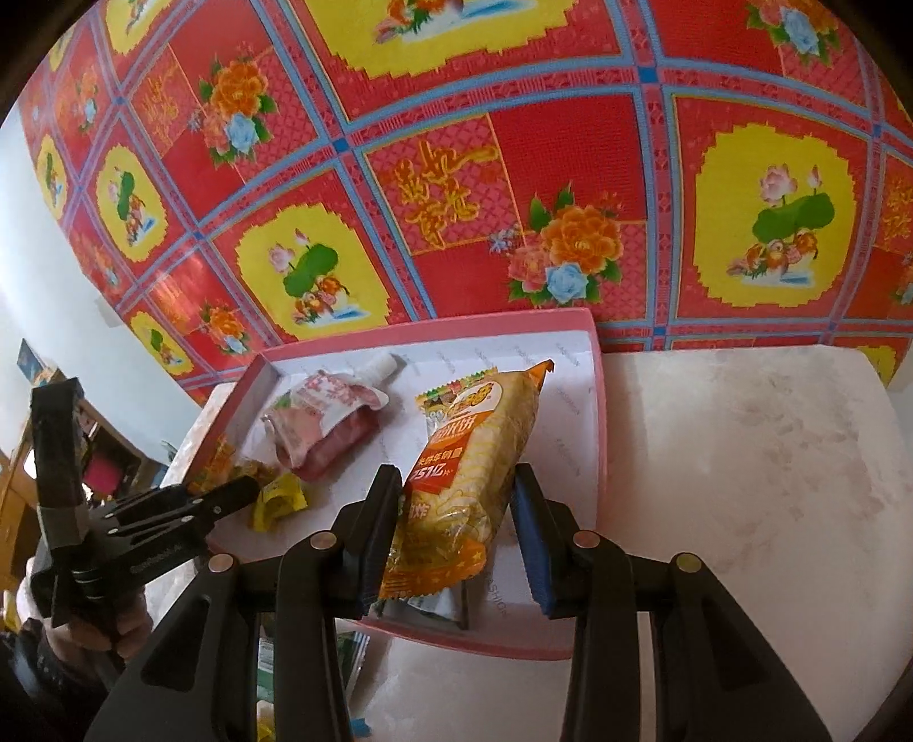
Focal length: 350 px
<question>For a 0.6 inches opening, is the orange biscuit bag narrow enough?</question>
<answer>No.</answer>
